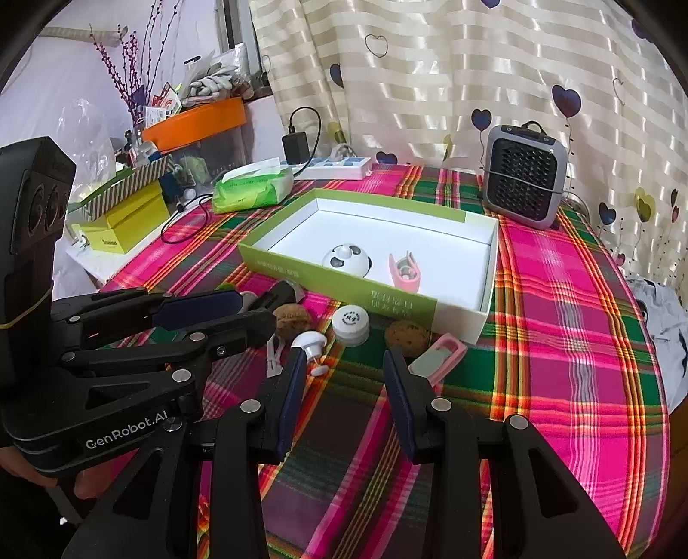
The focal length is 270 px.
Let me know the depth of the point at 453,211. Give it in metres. 0.265 metres
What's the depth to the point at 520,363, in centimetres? 16.0 centimetres
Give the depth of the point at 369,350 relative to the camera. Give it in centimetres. 19.0 centimetres
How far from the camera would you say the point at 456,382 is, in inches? 6.3 inches
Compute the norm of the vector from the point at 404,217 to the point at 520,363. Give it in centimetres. 21.1 centimetres
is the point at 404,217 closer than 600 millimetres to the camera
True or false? true
